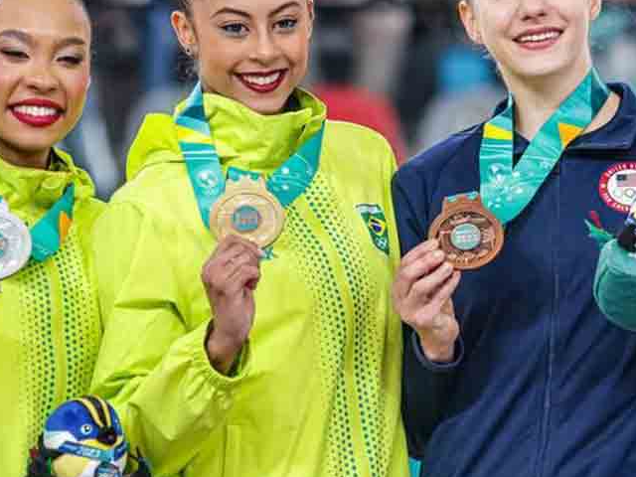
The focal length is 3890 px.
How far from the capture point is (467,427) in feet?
24.2

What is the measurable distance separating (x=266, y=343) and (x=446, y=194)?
510mm

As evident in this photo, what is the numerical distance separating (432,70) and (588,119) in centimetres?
650

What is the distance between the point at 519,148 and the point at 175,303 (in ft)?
2.49

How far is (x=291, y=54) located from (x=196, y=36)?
0.26m

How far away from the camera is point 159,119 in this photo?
25.5ft

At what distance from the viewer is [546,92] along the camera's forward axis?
7666 mm

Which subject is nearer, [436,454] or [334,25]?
[436,454]

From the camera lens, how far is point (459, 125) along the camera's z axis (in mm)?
13686

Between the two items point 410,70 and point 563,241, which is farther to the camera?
point 410,70

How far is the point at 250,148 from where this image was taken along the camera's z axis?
7603mm

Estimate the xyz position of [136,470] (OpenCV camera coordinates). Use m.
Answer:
(-0.33, 0.42, 7.05)

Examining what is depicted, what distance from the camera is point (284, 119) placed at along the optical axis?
299 inches

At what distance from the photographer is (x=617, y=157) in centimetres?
744

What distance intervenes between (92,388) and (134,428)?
0.67ft

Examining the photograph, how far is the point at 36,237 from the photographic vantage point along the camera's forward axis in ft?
24.4

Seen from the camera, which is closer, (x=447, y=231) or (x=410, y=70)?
(x=447, y=231)

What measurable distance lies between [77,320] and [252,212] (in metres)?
0.52

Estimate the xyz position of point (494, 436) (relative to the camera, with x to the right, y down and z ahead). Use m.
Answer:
(0.33, 0.37, 7.33)

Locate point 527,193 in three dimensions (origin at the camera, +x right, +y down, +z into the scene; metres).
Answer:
(0.40, -0.09, 7.38)

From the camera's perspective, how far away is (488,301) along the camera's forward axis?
743 cm
